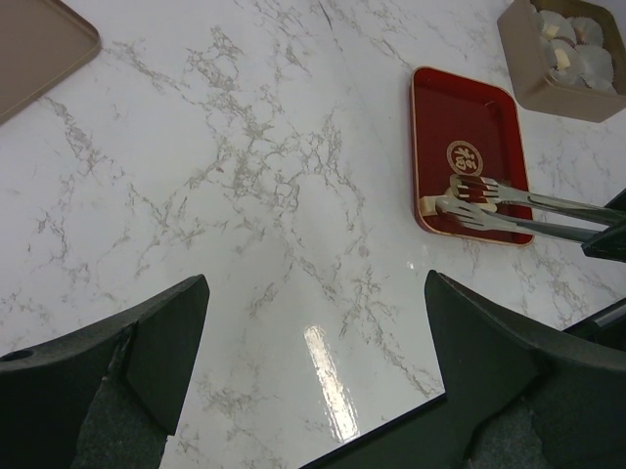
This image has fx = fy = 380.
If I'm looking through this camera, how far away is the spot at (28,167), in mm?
Approx. 348 millimeters
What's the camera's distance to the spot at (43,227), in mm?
Approx. 337 millimeters
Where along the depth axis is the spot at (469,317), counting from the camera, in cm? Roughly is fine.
Approx. 11 centimeters
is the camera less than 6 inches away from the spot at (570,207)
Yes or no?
No
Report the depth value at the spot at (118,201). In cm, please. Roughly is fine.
Approx. 36 centimeters
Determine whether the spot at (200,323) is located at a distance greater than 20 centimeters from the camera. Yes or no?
No
